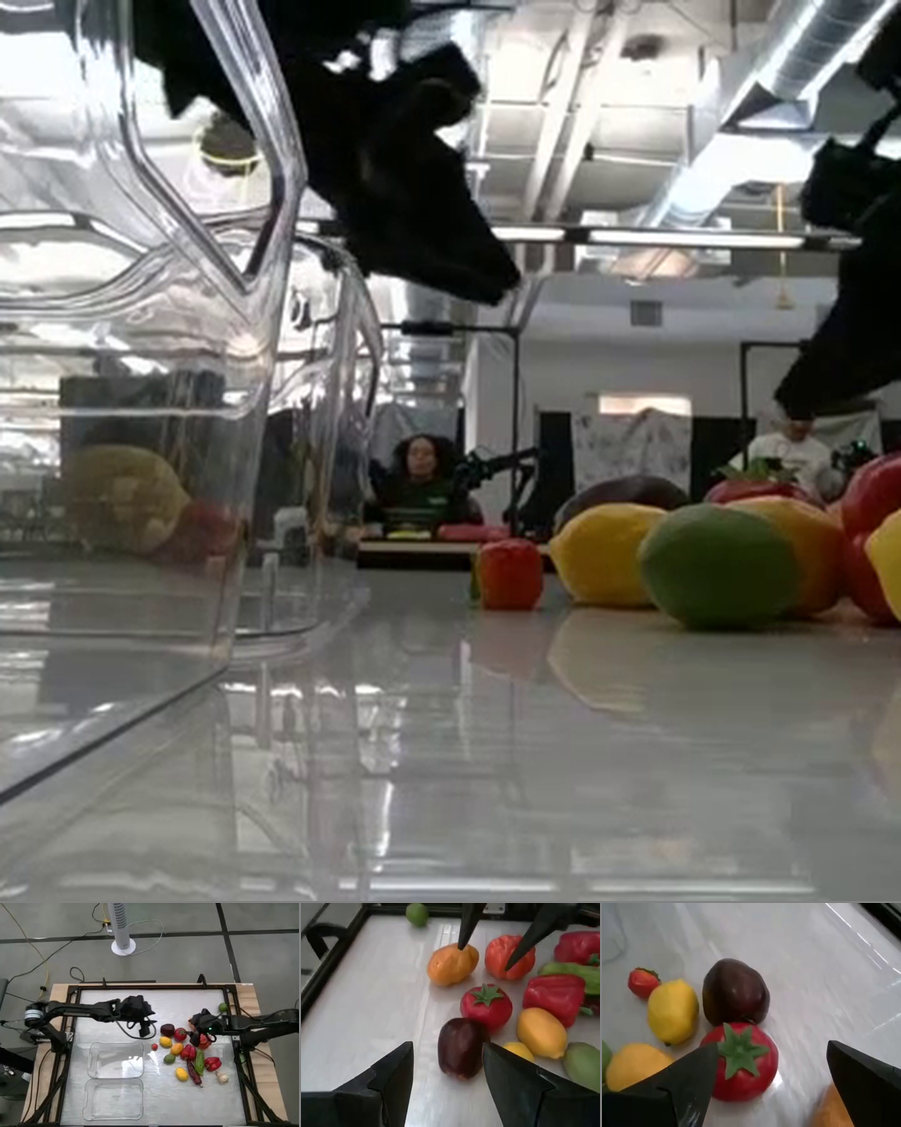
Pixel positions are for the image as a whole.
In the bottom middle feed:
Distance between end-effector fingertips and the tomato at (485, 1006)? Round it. 6in
